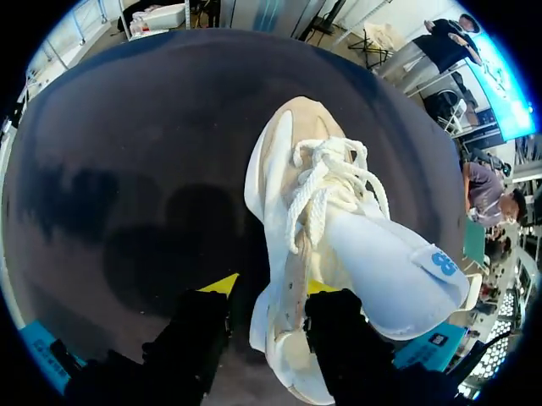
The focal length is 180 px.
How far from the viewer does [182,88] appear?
17.2 centimetres

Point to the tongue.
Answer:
[399, 270]

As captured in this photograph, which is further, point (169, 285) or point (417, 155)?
point (417, 155)

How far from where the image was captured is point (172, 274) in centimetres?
15.8

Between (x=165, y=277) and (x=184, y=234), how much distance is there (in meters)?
0.053

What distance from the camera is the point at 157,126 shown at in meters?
0.163

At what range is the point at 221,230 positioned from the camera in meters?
0.174

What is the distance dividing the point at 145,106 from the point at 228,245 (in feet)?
0.663

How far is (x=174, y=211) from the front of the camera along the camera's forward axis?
0.164 meters

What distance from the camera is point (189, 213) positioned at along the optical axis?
0.168 meters

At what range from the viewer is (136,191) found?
0.155 m

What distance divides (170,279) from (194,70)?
0.867 ft

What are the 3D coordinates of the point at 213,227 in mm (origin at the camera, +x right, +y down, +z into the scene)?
(-56, 20, 173)

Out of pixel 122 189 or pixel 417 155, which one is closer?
pixel 122 189

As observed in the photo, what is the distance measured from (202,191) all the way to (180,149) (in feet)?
0.179

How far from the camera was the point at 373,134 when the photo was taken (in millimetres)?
237

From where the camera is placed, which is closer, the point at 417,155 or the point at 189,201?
the point at 189,201

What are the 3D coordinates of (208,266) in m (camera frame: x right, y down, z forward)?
(-0.062, 0.060, 0.168)
